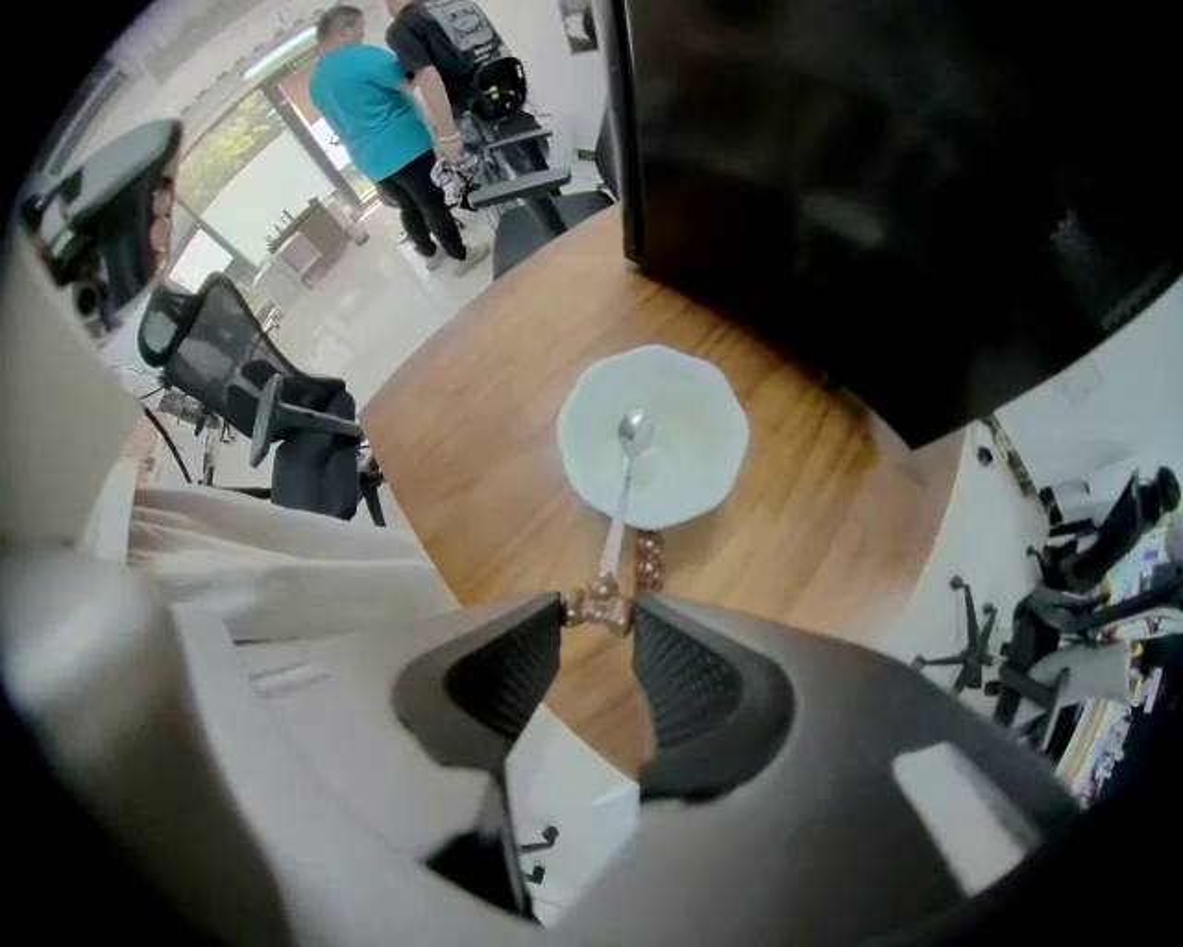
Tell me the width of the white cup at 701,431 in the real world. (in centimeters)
Best guess: 10.2 cm.
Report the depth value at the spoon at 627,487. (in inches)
It's about 5.7 in away.
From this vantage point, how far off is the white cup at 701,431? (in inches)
Roughly 5.7 in from the viewpoint.
